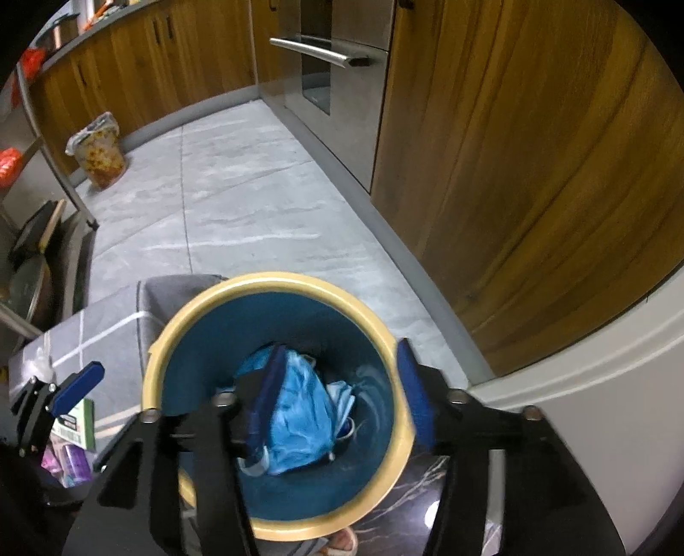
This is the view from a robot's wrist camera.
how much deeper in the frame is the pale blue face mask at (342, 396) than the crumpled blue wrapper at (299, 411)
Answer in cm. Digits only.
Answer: 6.0
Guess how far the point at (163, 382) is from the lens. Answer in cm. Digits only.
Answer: 20.6
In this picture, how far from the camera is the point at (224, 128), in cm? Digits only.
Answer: 94.8
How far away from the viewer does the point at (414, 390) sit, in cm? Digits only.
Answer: 9.1
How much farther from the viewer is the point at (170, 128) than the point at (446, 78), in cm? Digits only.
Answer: 74.4
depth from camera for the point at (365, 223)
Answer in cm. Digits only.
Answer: 64.6
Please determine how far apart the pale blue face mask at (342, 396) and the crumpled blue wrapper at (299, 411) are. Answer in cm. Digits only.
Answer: 8.1
